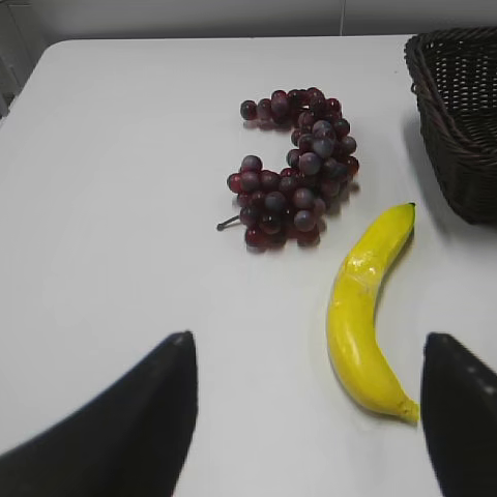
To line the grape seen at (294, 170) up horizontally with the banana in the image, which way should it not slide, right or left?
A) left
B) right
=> A
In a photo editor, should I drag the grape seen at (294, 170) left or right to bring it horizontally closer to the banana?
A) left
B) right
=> B
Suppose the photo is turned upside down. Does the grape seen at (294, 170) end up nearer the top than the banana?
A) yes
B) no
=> B
